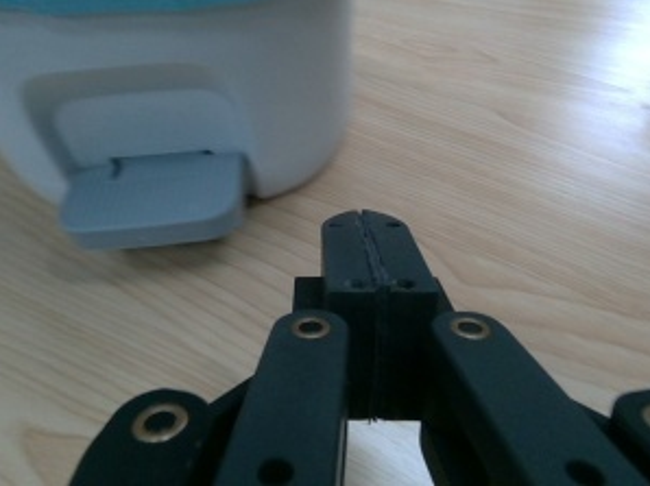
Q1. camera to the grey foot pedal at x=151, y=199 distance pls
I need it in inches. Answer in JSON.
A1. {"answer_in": 6.9}

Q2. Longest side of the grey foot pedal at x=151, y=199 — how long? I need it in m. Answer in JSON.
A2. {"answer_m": 0.066}

